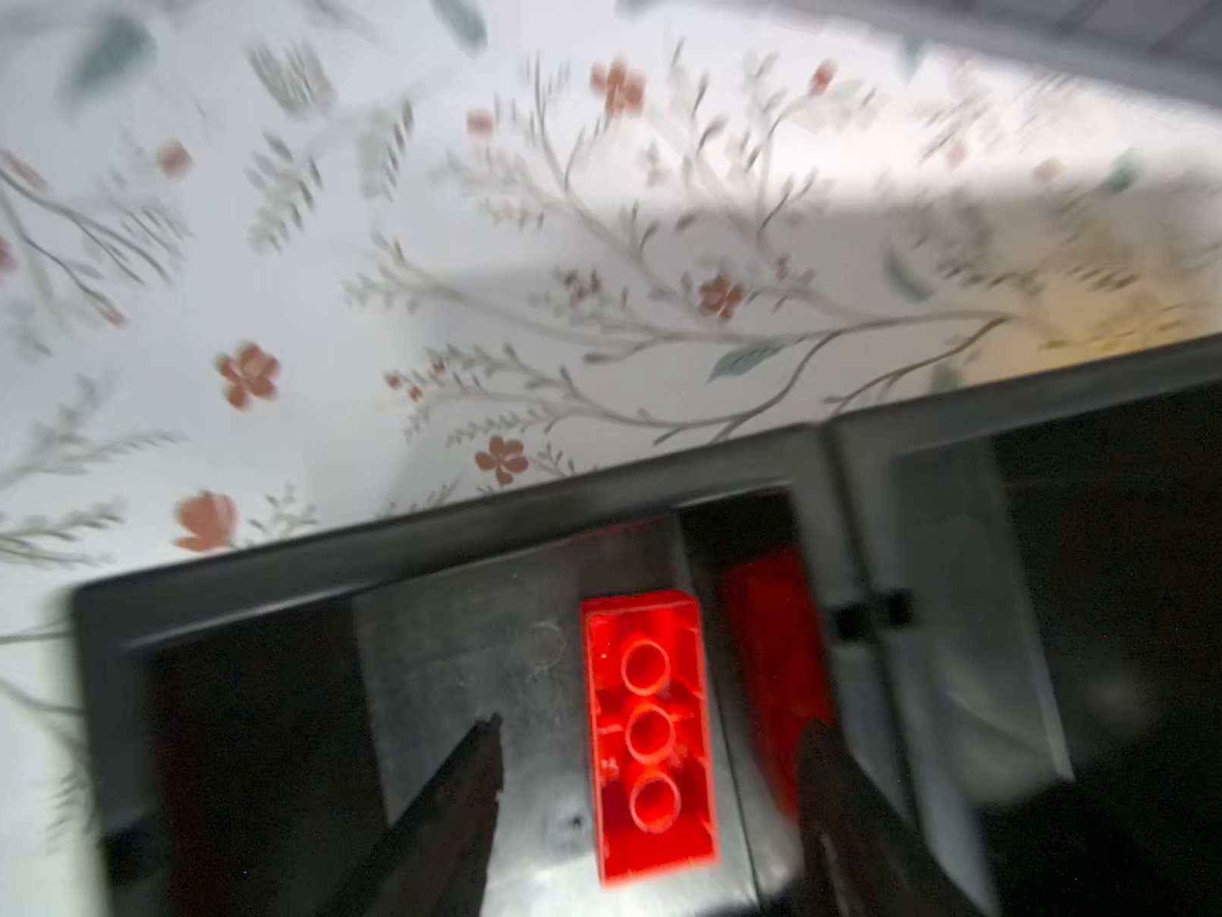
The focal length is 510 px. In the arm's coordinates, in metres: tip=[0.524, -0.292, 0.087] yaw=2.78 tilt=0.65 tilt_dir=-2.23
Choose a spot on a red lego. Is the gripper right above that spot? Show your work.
Red lego: pixel (650, 738)
Going straight down, the gripper lands at: (611, 685)
Gap right in the image ≈ 0.010 m
Gap up in the image ≈ -0.013 m
Image right, in the arm's axes = (cos(yaw), sin(yaw)) = (cos(2.78), sin(2.78)) = (-0.935, 0.354)
Image up, in the arm's axes = (-sin(yaw), cos(yaw)) = (-0.354, -0.935)
Move = gap right × image right + gap up × image up = 0.010 × (-0.935, 0.354) + (-0.013) × (-0.354, -0.935) = (-0.005, 0.016) m
New position = tip + move = (0.524, -0.292) + (-0.005, 0.016) = (0.519, -0.276) m
Length of the move = √((-0.005)² + 0.016²) = 0.017 m
Lined up (within 0.02 m)? 0.017 < 0.02, so yes
